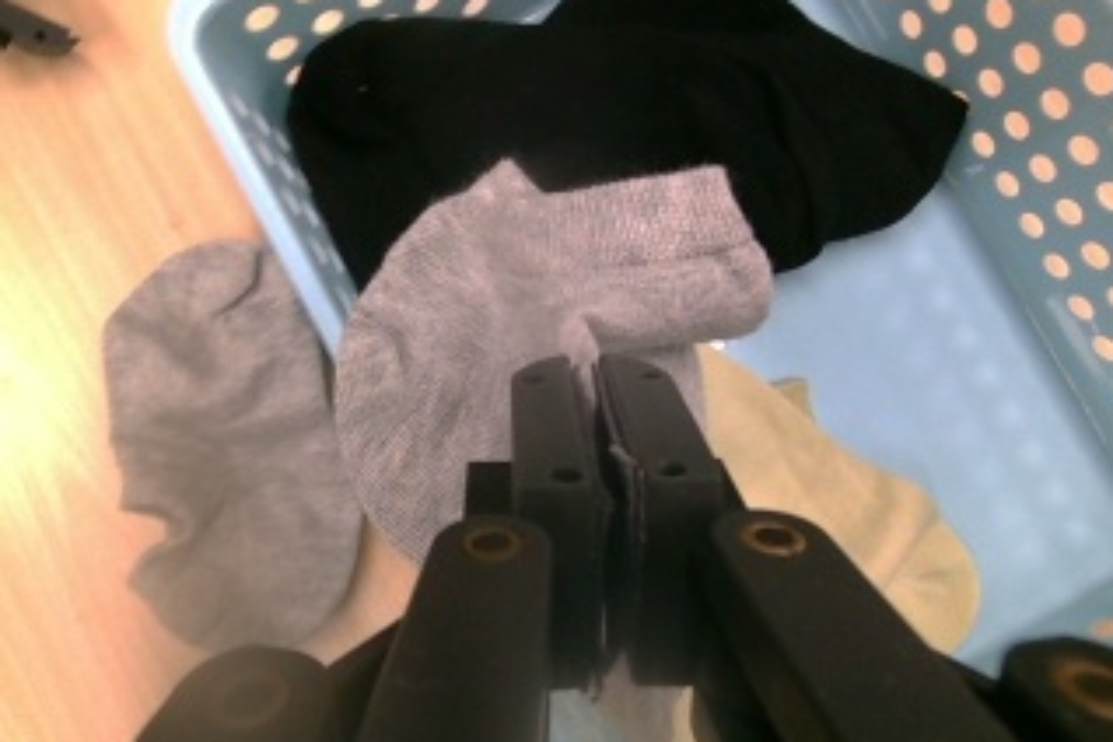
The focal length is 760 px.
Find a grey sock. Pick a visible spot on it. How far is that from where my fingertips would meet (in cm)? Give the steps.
Where the fingertips would meet: pixel (576, 418), depth ≈ 11.2 cm
Grey sock: pixel (526, 278), depth ≈ 13.8 cm
Ahead = object depth − fingertip depth = 13.8 − 11.2 = 2.6 cm
Right of the fingertips ≈ -0.7 cm
Down from the fingertips ≈ -2.4 cm
Distance = √(ahead² + right² + down²) = √(2.6² + (-0.7)² + (-2.4)²) = 3.6 cm
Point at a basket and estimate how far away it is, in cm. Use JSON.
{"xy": [1034, 369], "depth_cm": 25.6}
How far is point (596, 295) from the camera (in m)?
0.136
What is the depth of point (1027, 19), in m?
0.205
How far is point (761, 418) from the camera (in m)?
0.245
